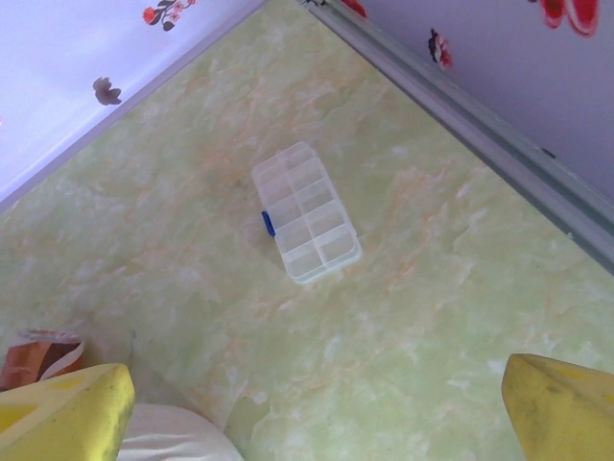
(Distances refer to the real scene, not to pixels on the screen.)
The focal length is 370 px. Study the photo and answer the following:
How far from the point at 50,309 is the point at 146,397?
17.6cm

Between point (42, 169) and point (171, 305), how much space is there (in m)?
0.331

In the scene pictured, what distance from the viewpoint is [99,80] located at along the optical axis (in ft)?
1.588

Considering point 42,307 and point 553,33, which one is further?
point 42,307

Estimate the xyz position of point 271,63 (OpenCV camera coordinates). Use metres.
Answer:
(-0.045, -0.200, 0.445)

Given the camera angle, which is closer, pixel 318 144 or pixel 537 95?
pixel 537 95

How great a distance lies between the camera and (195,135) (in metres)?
0.443

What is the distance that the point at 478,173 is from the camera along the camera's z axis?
31.2 cm

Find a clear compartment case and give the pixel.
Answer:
[305,211]

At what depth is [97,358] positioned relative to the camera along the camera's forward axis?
14.62 inches

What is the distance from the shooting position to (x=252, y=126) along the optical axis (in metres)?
0.417

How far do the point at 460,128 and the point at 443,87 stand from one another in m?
0.058

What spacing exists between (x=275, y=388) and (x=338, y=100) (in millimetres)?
285

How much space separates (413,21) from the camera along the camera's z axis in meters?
0.386

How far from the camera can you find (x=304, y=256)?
0.321 meters

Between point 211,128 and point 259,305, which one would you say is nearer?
point 259,305

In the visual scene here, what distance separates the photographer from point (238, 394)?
311 millimetres

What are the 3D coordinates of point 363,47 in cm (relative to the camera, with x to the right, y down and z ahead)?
(6.1, -21.0, 42.5)

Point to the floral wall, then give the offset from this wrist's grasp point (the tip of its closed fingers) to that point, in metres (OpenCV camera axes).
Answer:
[86, 48], offset (-0.274, -0.260, 0.359)
